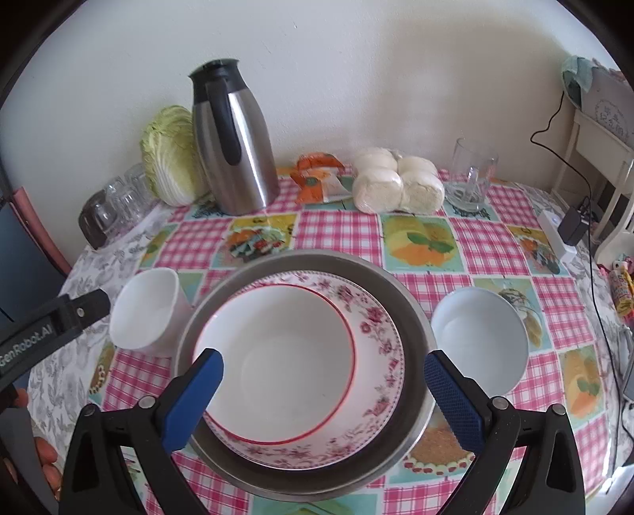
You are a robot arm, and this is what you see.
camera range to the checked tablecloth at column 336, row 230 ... 0.352 m.
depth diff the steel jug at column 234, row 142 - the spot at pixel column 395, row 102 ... -0.127 m.
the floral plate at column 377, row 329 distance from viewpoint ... 0.208 m.
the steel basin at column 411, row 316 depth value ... 0.197 m.
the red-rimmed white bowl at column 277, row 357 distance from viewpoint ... 0.207 m.
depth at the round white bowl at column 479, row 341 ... 0.208 m.
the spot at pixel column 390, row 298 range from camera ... 0.214 m.
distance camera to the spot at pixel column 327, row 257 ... 0.251 m.
